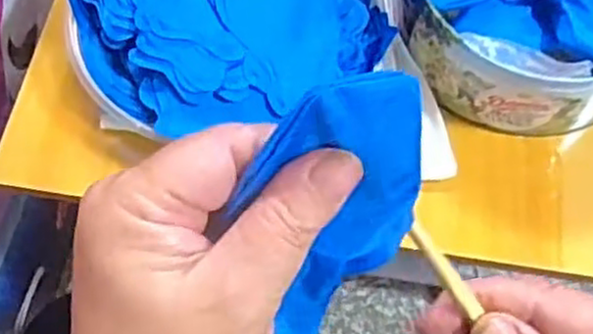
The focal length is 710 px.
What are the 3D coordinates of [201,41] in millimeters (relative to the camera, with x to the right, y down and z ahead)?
(-65, -86, 480)

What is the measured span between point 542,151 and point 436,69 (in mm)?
95

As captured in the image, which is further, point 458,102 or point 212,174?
point 458,102

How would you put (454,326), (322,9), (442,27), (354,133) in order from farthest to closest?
1. (322,9)
2. (442,27)
3. (454,326)
4. (354,133)

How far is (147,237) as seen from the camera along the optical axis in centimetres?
20.9

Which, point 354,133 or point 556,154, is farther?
point 556,154

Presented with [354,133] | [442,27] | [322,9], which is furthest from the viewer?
[322,9]

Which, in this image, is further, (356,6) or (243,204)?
(356,6)

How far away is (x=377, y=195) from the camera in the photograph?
0.738 feet

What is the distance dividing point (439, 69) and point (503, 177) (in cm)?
8.7

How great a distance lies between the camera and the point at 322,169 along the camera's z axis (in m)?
0.217

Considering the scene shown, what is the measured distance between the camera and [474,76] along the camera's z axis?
47.9 centimetres

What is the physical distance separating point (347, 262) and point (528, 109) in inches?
11.70

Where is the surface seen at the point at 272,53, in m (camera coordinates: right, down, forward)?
(-0.017, -0.079, 0.494)

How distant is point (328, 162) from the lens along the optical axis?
21.7 cm

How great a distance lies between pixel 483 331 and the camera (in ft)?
0.856

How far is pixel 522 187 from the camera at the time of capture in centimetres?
50.3

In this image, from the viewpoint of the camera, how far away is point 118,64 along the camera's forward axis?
49.5 centimetres

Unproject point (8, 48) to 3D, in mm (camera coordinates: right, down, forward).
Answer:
(-272, -112, 646)

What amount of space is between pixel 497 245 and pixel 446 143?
76 mm

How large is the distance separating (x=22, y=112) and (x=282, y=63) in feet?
0.644

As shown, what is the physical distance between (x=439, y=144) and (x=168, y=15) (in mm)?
208

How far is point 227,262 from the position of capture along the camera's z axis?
21.0 centimetres
